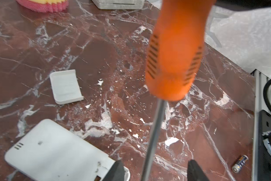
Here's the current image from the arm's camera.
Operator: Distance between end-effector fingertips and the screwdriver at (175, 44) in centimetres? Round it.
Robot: 8
